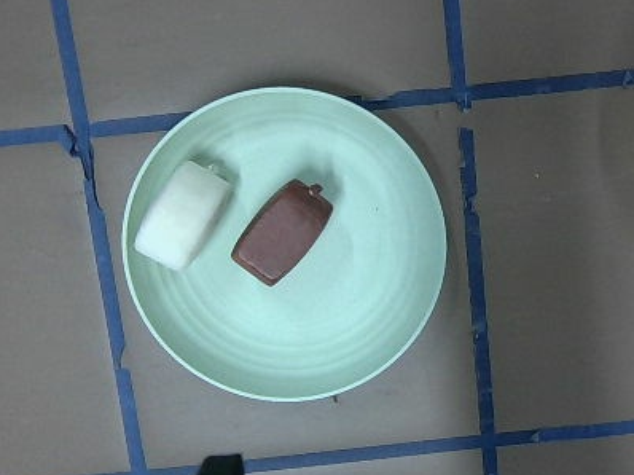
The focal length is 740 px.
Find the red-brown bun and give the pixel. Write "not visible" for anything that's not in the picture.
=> 282,233
